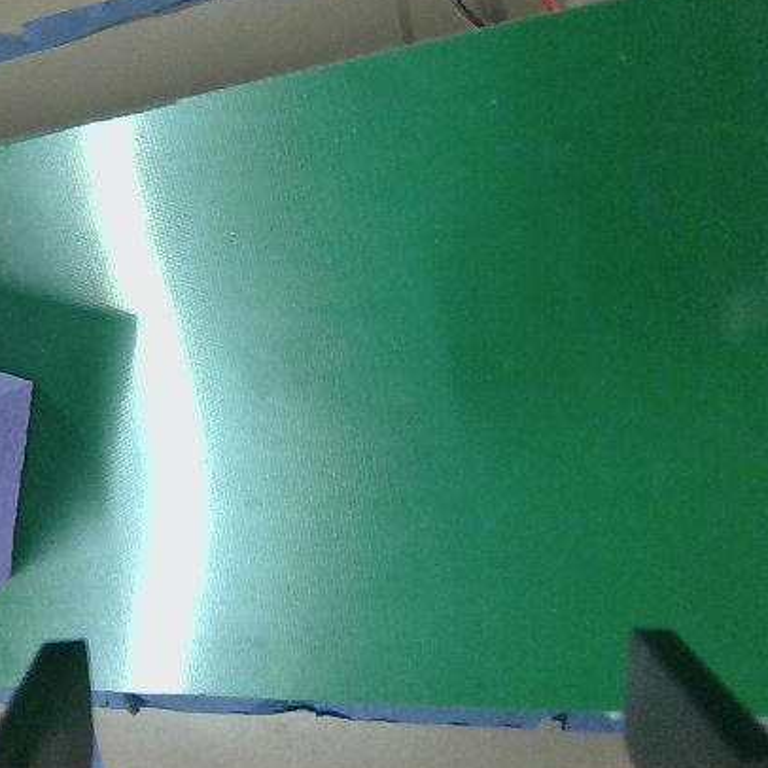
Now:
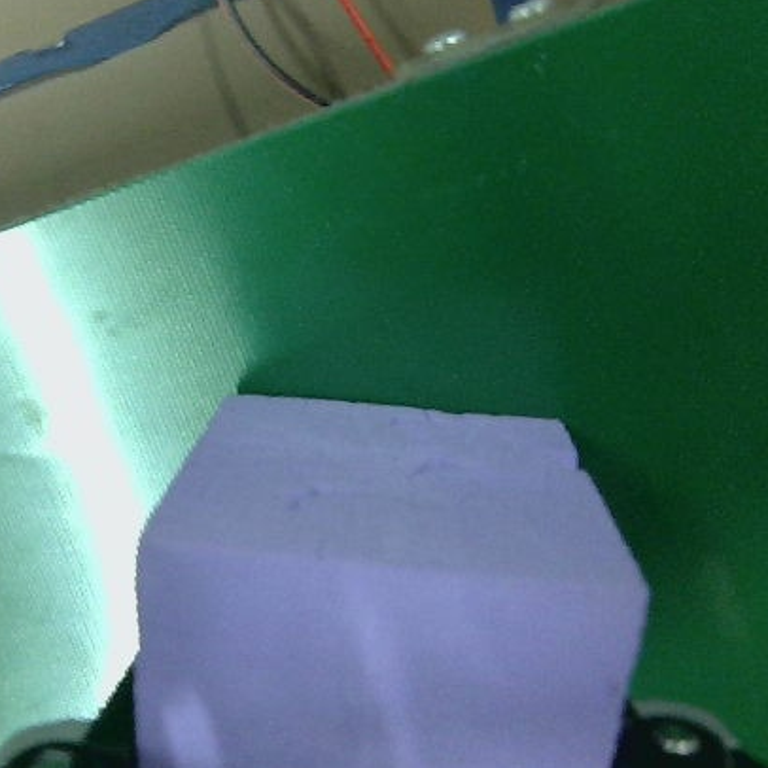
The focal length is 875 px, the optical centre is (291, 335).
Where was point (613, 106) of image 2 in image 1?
[750, 45]
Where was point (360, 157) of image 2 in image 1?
[525, 64]
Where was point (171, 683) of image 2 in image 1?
moved
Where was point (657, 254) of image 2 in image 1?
[766, 177]
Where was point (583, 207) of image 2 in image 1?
[709, 129]
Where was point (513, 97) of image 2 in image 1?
[665, 27]
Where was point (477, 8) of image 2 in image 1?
out of view
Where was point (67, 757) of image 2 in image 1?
on the gripper
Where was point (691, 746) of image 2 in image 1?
on the gripper
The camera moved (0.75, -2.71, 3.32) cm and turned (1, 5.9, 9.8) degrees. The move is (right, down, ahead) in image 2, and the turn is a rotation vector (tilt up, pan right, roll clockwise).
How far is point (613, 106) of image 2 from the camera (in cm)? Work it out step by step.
In image 1: (750, 45)
Lens distortion: small
Without the rotation = (750, 45) rotated by (-1, -5.9, -9.8) degrees = (588, 11)
Parallax in y = 11 - 106 = -95 px
Pixels from centre = 11 - 335 = -324 px
Depth = (focal length * move down - pixels from centre * move ahead) / parallax = (875 * (-2.71) - (-324) * 3.32) / (-95) = (-2371.25 - (-1075.68)) / (-95) = -1295.57 / (-95) = 13.6 cm
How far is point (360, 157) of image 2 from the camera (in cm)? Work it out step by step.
In image 1: (525, 64)
Lens distortion: small
Without the rotation = (525, 64) rotated by (-1, -5.9, -9.8) degrees = (384, 58)
Parallax in y = 58 - 157 = -99 px
Pixels from centre = 58 - 335 = -277 px
Depth = (focal length * move down - pixels from centre * move ahead) / parallax = (875 * (-2.71) - (-277) * 3.32) / (-99) = (-2371.25 - (-919.64)) / (-99) = -1451.61 / (-99) = 14.7 cm
